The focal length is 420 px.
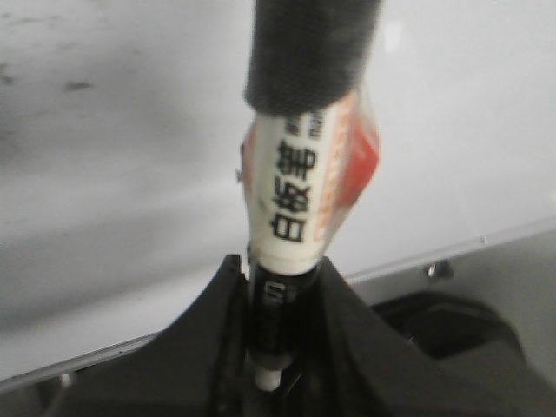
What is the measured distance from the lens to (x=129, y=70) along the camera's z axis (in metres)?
0.133

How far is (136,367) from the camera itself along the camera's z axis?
6.5 centimetres

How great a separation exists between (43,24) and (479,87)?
161mm

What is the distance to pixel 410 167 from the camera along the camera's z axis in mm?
215

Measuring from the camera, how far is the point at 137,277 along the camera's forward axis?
0.745 ft

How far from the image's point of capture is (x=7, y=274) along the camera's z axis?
19.4cm

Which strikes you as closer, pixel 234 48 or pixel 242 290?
pixel 242 290

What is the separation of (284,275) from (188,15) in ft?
0.267

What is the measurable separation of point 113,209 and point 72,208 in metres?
0.015

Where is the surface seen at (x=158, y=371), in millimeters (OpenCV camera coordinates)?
(-18, 27, 63)

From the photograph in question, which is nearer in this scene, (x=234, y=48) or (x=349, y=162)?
(x=349, y=162)

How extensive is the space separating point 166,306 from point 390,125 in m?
0.164

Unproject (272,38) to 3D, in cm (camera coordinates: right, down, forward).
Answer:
(-0.1, -2.2, 6.1)

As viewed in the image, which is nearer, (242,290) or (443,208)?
(242,290)

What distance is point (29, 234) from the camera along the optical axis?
178 millimetres

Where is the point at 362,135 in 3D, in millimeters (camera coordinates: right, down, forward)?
(17, -11, 88)

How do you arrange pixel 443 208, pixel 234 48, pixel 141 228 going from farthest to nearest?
1. pixel 443 208
2. pixel 141 228
3. pixel 234 48

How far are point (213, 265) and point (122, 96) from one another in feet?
0.394

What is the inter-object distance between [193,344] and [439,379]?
40 mm

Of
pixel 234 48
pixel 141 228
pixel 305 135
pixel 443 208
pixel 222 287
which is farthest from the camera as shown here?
pixel 443 208

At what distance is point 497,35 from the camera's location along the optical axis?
0.160 meters

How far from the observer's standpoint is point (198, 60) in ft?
0.448

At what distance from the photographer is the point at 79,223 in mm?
182
